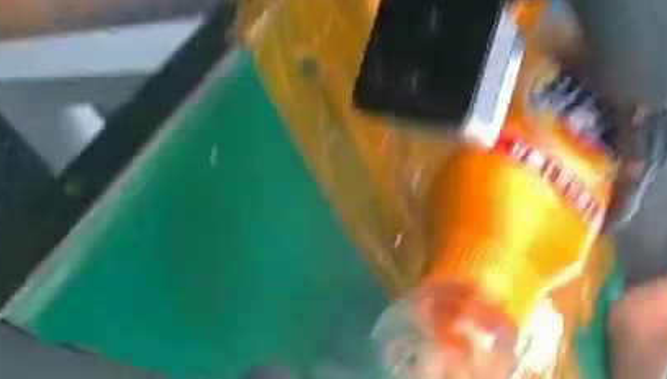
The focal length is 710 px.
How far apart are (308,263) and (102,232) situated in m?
0.12

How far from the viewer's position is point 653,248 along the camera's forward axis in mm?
846

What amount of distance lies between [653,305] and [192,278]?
610mm

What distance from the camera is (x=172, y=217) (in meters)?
0.28

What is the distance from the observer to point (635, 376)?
77.5cm

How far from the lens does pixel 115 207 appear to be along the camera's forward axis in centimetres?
26.2

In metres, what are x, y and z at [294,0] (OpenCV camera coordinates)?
(-0.017, -0.085, 0.328)

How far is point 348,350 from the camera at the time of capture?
1.256ft

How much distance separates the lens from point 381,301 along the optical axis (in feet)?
1.33

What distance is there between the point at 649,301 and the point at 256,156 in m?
0.59

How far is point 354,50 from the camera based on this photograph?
14.29 inches

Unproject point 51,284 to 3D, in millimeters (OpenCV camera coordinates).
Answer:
(-94, 32, 243)

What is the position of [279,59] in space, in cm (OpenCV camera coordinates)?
(-2.3, -5.7, 32.3)

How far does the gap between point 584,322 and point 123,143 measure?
0.56 m

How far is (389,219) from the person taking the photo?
0.40 meters

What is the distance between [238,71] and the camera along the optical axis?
306 millimetres
